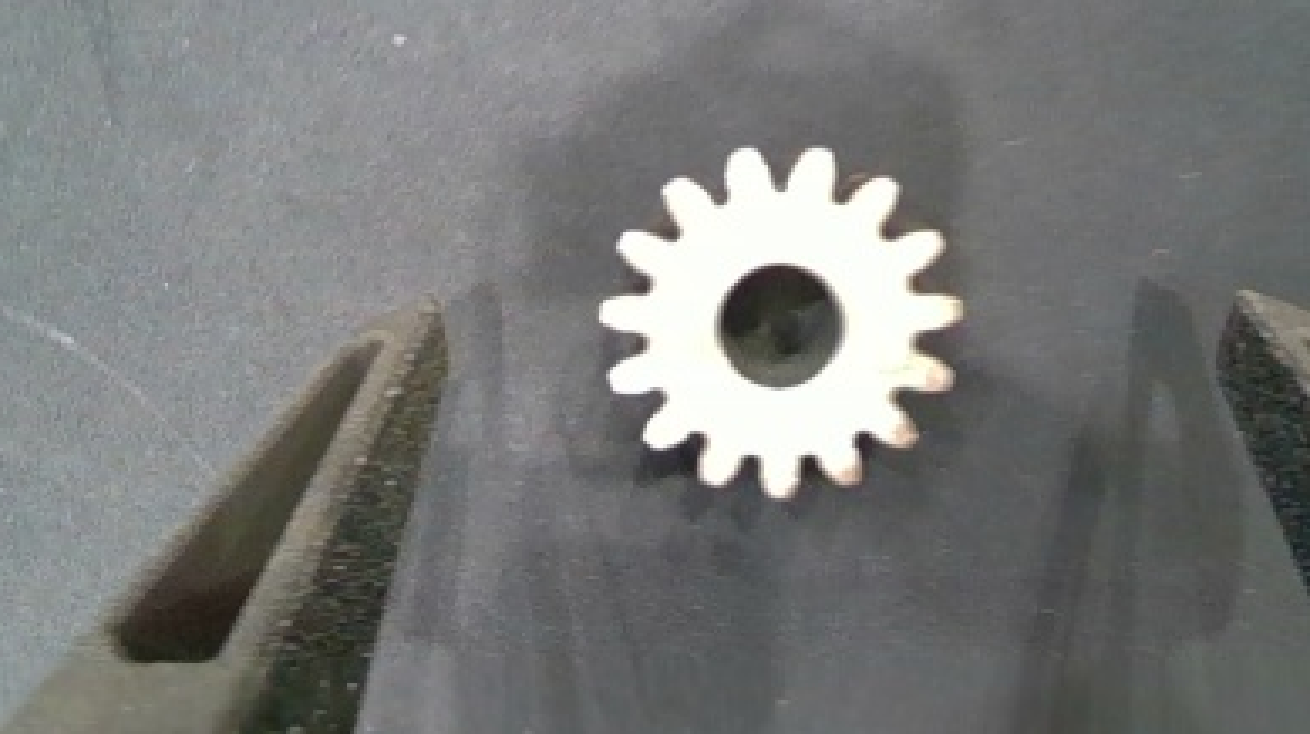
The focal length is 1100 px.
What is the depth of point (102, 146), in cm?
15.0
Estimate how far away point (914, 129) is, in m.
0.147
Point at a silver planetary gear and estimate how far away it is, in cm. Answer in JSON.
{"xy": [752, 382], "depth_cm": 13.6}
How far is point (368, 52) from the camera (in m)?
0.147
